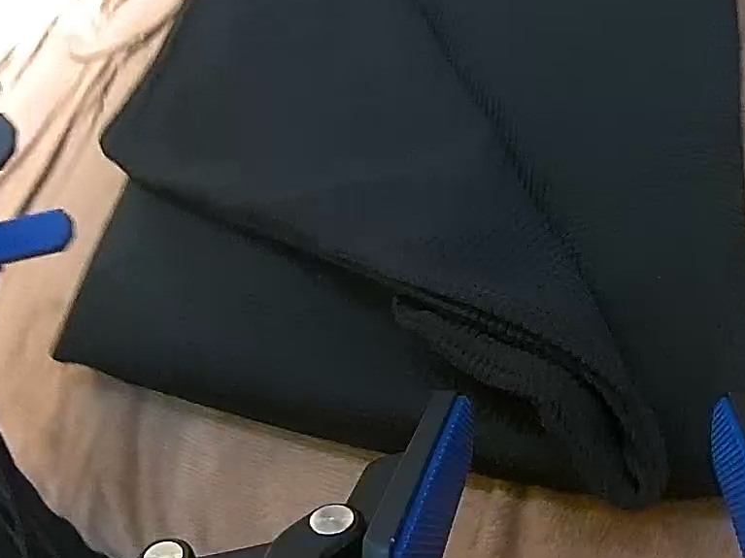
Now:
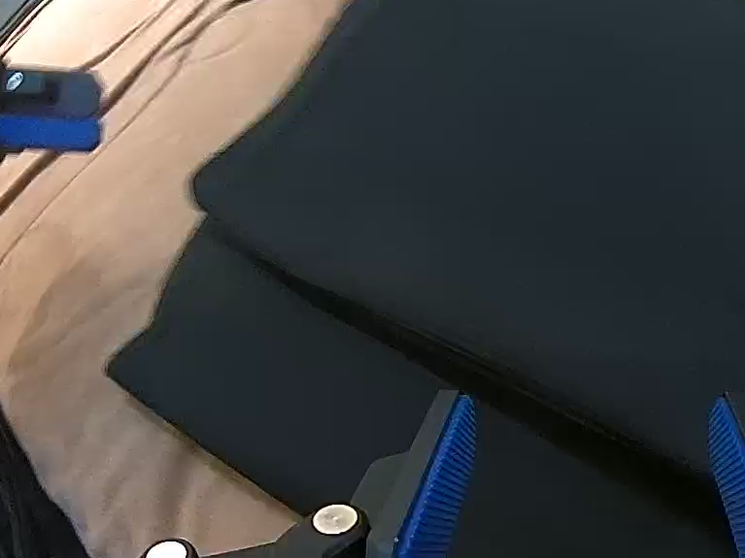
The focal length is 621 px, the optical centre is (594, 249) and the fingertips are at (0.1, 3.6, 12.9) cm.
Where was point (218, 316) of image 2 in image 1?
[150, 263]
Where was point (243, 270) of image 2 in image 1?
[166, 213]
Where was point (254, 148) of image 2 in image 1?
[154, 110]
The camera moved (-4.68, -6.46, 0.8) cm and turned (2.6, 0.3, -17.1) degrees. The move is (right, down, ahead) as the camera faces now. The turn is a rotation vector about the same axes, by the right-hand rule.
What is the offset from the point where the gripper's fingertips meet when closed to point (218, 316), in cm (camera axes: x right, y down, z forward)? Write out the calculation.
In image 1: (150, 263)
Lens distortion: too large to triangulate
Estimated depth ≈ 23.7 cm
Right of the camera ≈ -16.7 cm
Down from the camera ≈ 3.0 cm
From the fingertips = (right, down, depth) − fingertips = (-16.7, 3.0, 23.7) − (0.1, 3.6, 12.9) = (-16.8, -0.6, 10.8) cm
Between the fingers? no
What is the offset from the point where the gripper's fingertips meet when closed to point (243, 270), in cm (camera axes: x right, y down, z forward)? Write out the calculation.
In image 1: (166, 213)
Lens distortion: too large to triangulate
Estimated depth ≈ 24.9 cm
Right of the camera ≈ -15.9 cm
Down from the camera ≈ 1.0 cm
From the fingertips = (right, down, depth) − fingertips = (-15.9, 1.0, 24.9) − (0.1, 3.6, 12.9) = (-16.0, -2.6, 12.0) cm
Between the fingers? no
